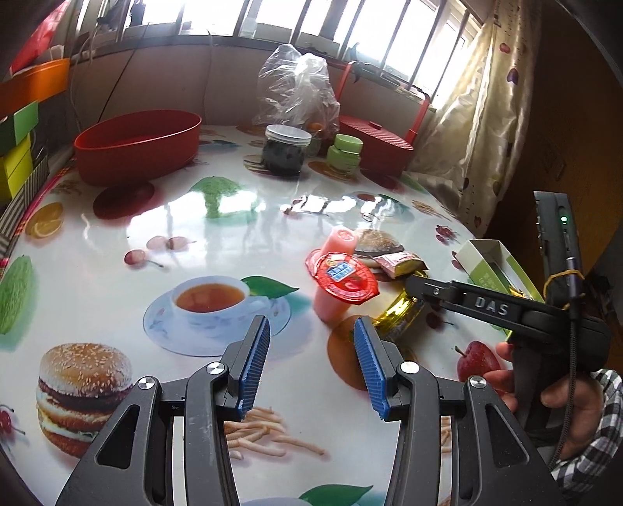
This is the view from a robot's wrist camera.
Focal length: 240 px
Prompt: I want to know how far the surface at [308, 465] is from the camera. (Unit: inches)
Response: 4.1 in.

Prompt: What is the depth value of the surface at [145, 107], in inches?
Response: 13.9 in.

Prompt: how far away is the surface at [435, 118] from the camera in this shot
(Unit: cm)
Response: 67.9 cm.

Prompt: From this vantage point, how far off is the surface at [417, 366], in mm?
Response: 75 mm.

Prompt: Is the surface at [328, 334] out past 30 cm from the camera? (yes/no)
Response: No.

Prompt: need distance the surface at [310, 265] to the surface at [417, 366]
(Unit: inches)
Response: 6.1 in.

